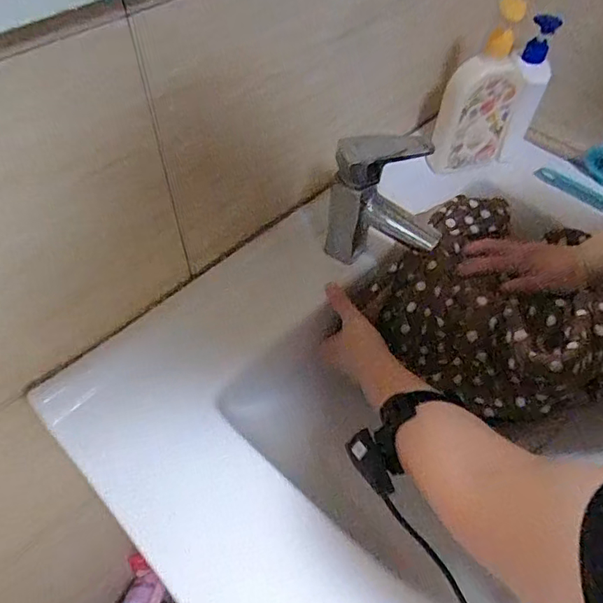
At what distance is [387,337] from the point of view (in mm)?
613

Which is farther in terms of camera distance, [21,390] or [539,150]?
[539,150]

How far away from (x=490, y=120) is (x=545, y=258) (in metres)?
0.240

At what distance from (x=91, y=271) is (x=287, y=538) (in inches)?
12.57

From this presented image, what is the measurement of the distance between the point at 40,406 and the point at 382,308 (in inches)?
15.79

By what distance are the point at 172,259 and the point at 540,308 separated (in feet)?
1.394

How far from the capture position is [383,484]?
44.7 cm

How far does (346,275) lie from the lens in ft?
2.086

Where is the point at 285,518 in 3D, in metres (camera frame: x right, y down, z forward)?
(-0.015, 0.210, 0.474)

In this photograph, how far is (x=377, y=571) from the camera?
1.486ft

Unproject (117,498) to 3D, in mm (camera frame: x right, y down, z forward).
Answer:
(-177, 190, 471)

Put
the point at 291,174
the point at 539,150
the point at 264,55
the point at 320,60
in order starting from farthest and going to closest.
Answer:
1. the point at 539,150
2. the point at 291,174
3. the point at 320,60
4. the point at 264,55

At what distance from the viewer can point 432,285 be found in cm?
58.1

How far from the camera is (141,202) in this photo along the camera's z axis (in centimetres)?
47.4

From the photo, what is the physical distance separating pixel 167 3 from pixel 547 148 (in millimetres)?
600

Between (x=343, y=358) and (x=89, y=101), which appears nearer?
(x=89, y=101)

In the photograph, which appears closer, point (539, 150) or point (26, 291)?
point (26, 291)

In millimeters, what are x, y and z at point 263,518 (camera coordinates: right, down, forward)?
(-37, 209, 473)

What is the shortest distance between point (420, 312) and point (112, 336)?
354mm

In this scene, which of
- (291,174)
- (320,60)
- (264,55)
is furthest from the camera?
(291,174)

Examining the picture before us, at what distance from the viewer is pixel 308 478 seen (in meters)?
0.609

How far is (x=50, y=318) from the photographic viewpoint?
0.474 m

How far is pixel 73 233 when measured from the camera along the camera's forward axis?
433 mm
